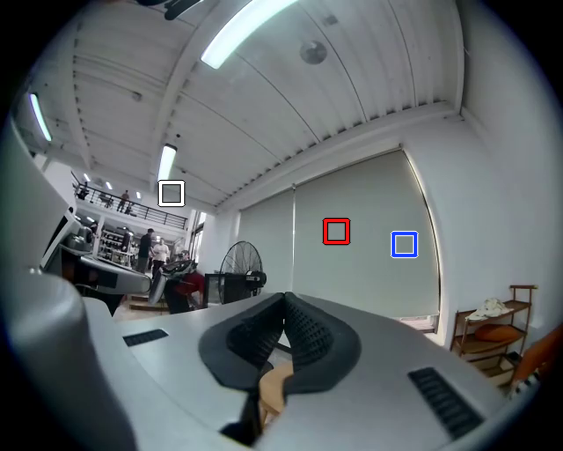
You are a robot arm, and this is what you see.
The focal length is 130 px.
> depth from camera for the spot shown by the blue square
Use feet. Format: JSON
{"value_ft": 4.0}
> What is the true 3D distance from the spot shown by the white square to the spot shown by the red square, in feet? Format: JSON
{"value_ft": 14.4}
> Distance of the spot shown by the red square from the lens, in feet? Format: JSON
{"value_ft": 6.1}
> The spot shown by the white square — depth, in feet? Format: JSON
{"value_ft": 10.5}
